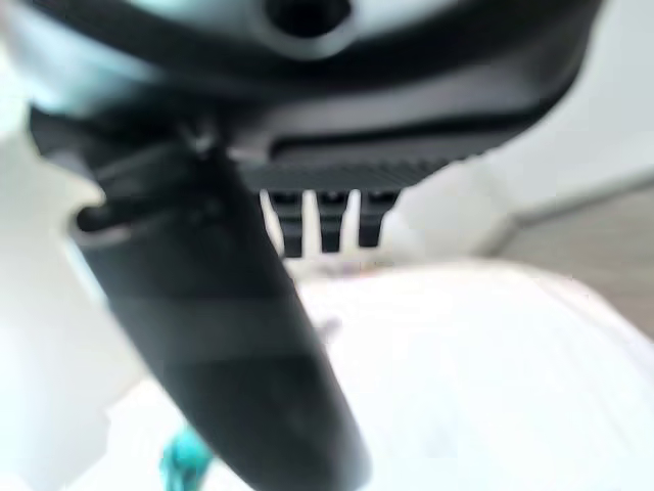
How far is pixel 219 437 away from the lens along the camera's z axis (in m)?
0.07

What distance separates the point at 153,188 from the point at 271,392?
0.05m

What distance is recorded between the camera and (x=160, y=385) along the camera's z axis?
0.07 meters

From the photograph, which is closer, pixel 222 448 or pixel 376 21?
pixel 376 21

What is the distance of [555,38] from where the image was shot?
4.7 centimetres

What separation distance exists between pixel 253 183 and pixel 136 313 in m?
0.04

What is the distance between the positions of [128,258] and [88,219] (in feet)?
0.04

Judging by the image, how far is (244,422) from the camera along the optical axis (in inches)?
2.93

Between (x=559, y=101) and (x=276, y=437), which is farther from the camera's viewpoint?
(x=276, y=437)

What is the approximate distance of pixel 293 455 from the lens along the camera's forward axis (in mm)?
82

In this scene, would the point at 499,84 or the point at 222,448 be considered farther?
the point at 222,448

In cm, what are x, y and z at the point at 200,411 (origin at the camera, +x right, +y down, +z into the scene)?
(-2.9, 3.6, 7.2)

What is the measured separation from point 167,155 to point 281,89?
0.081 feet

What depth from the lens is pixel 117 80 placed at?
0.164ft

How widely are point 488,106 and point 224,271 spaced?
0.06m

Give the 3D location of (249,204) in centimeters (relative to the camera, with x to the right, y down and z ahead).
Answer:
(-1.7, -1.1, 6.7)

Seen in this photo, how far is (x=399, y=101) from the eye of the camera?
5.4cm

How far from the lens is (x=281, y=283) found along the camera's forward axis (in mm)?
71

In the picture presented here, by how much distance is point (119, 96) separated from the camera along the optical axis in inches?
2.05

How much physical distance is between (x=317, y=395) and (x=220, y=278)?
0.135ft

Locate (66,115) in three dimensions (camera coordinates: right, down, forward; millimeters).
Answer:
(-46, -25, 55)
